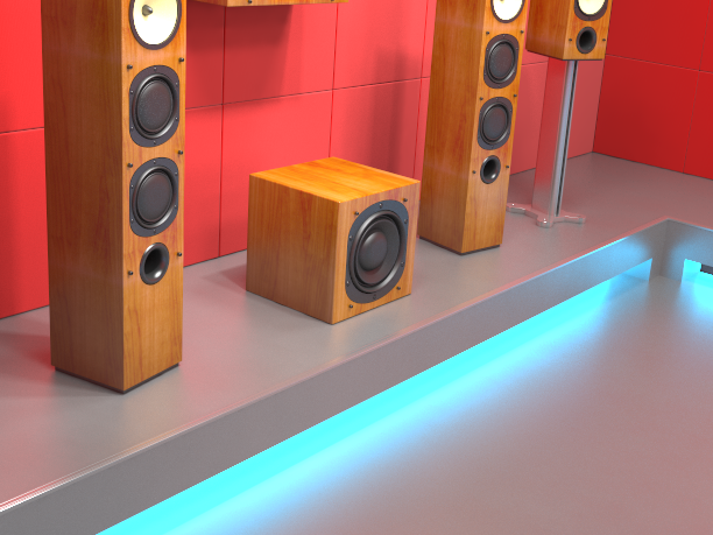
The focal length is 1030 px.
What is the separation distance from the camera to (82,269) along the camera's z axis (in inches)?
95.6

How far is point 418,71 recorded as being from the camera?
3906 mm

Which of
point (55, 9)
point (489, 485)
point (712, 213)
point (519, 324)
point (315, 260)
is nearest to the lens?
point (55, 9)

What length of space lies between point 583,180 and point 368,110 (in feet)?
4.38

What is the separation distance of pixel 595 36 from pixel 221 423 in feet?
7.02

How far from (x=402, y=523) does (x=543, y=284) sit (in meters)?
1.23

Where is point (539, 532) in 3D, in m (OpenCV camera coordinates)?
(0.44, 0.63, 2.45)

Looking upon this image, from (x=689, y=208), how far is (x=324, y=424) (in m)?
2.16

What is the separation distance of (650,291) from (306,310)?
1678 millimetres

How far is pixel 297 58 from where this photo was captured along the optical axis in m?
3.40

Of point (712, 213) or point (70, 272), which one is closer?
point (70, 272)

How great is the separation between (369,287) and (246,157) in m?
0.66

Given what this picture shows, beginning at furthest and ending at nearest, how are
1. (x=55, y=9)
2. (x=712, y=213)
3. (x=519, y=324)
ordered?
(x=712, y=213) > (x=519, y=324) > (x=55, y=9)

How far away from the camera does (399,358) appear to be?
2.89 m

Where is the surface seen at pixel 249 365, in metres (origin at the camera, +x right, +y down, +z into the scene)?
(-0.27, 0.25, 2.65)

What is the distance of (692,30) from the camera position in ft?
15.4

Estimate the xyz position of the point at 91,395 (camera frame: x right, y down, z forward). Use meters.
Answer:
(-0.61, 0.29, 2.46)

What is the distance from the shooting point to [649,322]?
12.2ft

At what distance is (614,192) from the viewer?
4.45 m

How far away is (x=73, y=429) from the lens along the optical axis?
231cm

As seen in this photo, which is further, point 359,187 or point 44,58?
point 359,187

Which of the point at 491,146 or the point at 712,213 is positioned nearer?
the point at 491,146

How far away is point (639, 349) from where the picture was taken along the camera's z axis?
3490mm
